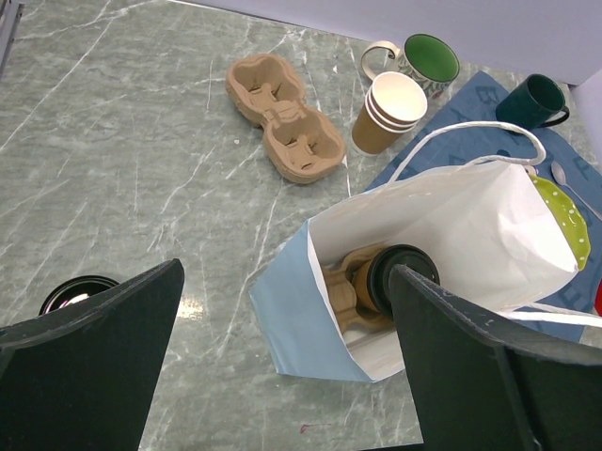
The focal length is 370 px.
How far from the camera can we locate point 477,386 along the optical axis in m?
0.08

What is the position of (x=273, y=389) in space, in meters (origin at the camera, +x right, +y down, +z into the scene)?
(-0.033, 0.200, 0.454)

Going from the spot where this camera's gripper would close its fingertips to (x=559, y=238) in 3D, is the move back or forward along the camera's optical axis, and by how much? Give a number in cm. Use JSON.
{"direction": "forward", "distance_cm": 16.1}

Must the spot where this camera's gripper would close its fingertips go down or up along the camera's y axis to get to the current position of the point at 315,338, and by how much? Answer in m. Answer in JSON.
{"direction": "down", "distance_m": 0.068}

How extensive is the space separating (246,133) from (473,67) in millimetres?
549

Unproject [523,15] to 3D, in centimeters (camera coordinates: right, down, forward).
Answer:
(43.0, -40.9, 70.0)

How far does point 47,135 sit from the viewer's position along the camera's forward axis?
492 mm

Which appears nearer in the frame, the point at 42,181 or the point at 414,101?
the point at 42,181

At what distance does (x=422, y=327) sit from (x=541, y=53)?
0.93m

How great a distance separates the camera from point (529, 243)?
1.078 feet

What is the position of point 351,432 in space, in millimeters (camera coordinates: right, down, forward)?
(65, 258, 460)

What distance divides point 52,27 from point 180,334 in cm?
50.4

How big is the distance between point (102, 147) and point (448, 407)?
1.776ft

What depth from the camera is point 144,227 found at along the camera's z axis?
483mm

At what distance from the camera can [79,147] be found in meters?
0.50

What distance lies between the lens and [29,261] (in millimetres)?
433

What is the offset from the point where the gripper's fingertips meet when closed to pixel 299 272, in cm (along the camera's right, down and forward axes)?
(0.6, 1.5, 12.4)

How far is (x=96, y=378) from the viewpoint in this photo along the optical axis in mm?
88

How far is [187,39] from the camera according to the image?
61.3 cm

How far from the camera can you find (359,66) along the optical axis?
0.70 m

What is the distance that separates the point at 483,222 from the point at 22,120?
58.8 cm

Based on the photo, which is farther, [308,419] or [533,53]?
[533,53]

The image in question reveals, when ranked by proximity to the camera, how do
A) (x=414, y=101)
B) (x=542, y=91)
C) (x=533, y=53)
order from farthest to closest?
(x=533, y=53) > (x=542, y=91) > (x=414, y=101)

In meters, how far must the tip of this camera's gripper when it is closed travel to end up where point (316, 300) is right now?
0.11

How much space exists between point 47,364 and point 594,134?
1090 millimetres

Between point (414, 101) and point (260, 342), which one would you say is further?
point (414, 101)

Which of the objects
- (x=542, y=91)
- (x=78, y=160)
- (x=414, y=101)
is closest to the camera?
(x=78, y=160)
